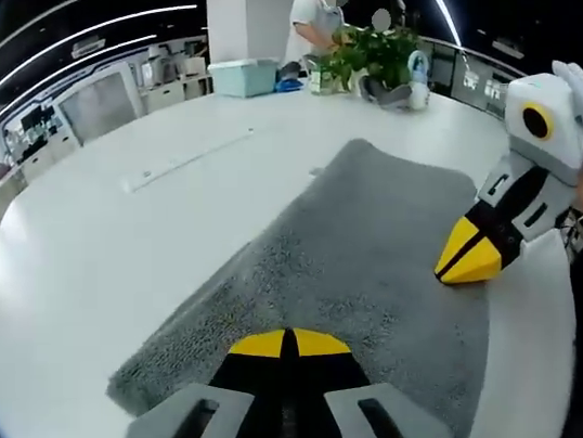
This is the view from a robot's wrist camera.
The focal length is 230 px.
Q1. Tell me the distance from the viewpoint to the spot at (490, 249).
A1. 4.2 inches

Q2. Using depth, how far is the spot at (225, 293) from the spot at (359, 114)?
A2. 19.8 inches

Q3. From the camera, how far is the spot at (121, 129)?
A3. 23.1 inches

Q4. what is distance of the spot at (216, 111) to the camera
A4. 21.6 inches

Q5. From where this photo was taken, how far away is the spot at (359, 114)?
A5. 19.2 inches

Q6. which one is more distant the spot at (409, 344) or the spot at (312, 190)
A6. the spot at (312, 190)

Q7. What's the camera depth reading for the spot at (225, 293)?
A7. 5.1 inches

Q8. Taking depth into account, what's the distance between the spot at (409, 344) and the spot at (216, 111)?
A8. 25.0 inches

